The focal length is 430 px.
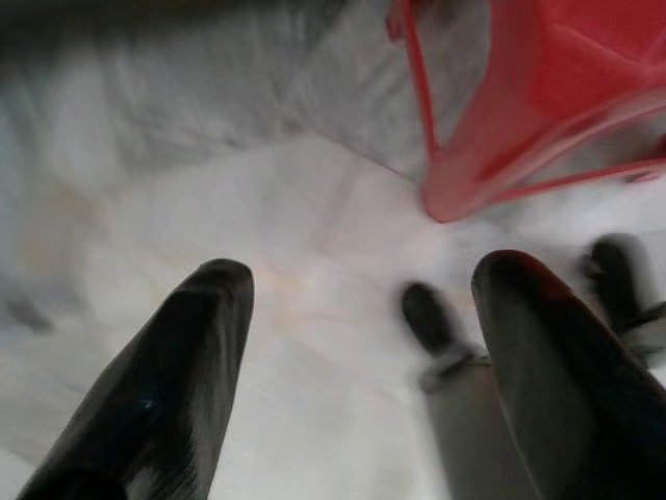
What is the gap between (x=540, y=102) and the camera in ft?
0.729

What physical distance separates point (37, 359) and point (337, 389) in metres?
0.536

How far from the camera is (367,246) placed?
63.8 cm

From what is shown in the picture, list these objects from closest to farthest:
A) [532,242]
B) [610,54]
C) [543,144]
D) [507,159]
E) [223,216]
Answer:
[610,54] < [543,144] < [507,159] < [532,242] < [223,216]

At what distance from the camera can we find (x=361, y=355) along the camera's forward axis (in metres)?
0.641

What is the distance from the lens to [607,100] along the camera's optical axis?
0.649ft

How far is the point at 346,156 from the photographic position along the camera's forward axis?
63.8 centimetres

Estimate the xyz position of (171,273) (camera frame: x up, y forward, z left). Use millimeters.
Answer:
(-35, 678, 263)

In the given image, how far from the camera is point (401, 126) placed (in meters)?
0.626

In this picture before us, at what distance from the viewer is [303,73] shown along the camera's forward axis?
0.642 m

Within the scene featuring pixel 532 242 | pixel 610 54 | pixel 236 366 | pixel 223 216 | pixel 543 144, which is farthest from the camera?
pixel 223 216

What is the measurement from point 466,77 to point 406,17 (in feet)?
0.524

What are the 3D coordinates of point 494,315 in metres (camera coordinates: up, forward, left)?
(-0.014, 0.093, -0.035)

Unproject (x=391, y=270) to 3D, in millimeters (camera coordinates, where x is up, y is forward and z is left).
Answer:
(-28, 635, -86)

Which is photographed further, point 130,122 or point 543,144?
point 130,122

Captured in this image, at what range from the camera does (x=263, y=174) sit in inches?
25.77

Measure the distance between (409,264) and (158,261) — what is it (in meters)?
0.400

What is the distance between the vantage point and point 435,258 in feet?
2.056

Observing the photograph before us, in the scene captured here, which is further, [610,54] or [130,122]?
[130,122]

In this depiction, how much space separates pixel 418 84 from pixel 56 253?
672 mm

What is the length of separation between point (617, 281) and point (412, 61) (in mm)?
404

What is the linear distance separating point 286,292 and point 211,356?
0.588 metres

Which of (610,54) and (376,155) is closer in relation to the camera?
(610,54)
